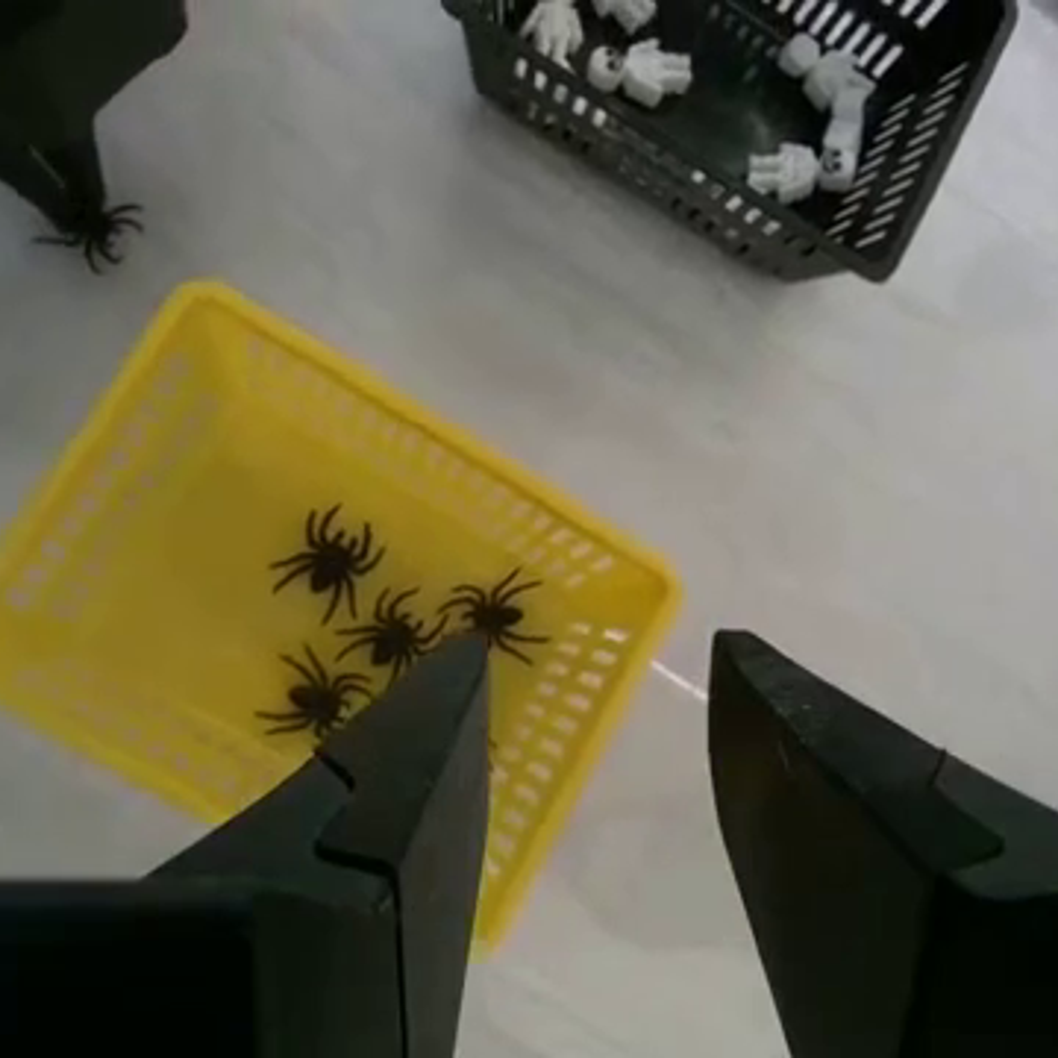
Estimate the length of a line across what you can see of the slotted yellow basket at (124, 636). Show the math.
Physical size ≈ 11.4 cm
Opposite edges: (199, 819), (436, 417)
Size in the image = √((436 − 199)² + (819 − 417)²) = 467 px
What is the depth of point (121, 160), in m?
0.299
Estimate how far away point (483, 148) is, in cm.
32.2
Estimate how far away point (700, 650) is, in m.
0.316
